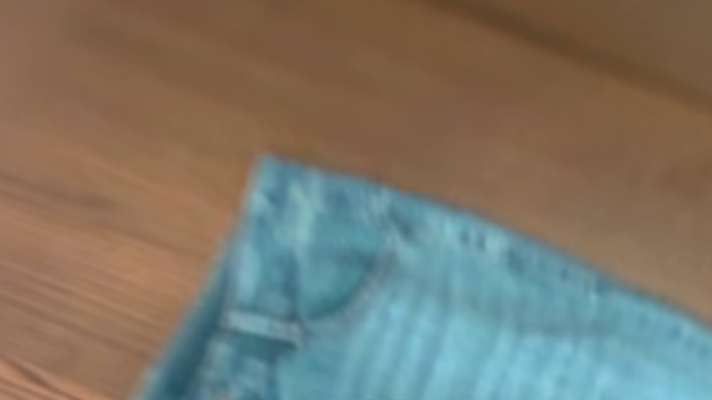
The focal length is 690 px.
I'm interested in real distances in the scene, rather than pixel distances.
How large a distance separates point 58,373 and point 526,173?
0.352m

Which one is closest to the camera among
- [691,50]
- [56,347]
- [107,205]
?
[691,50]

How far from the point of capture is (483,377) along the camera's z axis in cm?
46.3

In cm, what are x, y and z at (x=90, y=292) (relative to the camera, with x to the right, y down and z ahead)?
(-17.9, 6.4, 50.6)

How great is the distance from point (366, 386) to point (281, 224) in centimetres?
13.1

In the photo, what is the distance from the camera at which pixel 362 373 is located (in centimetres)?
47.1

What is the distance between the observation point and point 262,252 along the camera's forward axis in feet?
1.659

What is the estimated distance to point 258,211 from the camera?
1.697ft

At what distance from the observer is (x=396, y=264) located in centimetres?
49.7

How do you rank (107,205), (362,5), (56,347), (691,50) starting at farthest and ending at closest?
(362,5) → (107,205) → (56,347) → (691,50)

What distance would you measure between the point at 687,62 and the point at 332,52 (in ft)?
0.890

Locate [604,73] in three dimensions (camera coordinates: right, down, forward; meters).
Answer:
(0.201, -0.103, 0.540)

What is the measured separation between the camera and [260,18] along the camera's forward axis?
1.896ft

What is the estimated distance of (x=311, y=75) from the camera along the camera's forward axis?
21.92 inches

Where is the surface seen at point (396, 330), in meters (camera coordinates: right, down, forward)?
(0.029, 0.091, 0.479)

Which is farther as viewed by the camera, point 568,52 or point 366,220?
point 568,52

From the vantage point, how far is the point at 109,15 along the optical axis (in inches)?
23.10

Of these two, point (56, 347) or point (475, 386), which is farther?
point (56, 347)

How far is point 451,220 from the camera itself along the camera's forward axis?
50.5cm

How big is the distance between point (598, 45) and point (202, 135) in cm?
30.6

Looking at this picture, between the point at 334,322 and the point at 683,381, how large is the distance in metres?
0.249

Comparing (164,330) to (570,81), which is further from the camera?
(570,81)

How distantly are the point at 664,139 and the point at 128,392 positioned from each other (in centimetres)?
43.0
